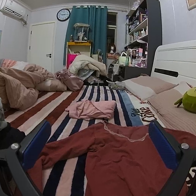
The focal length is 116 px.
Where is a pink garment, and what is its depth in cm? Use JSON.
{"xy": [92, 109], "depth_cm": 66.1}
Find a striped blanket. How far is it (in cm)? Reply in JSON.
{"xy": [62, 109], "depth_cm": 72.4}
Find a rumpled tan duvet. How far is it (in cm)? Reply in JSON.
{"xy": [21, 84], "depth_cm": 64.1}
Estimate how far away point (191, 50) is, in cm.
77.3
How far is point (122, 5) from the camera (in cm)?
268.2
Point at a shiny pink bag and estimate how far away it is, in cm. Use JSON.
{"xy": [69, 79], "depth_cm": 110.7}
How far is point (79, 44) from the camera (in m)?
2.764
